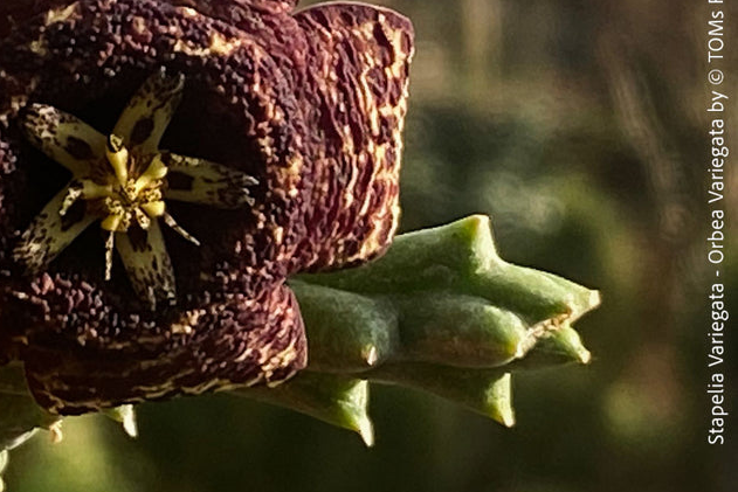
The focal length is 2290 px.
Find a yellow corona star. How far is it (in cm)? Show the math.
Position in the image: (125, 187)
Edges: (22, 234), (252, 178)
Span in the image = sqrt((252 - 22)**2 + (234 - 178)**2) = 237 px
Actual span ~ 2.2 cm
Depth = focal length * actual span / span in the image = 2290 * 2.2 / 237 = 21.3 cm
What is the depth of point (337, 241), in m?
0.227
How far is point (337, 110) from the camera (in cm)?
22.4
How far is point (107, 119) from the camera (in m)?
0.216
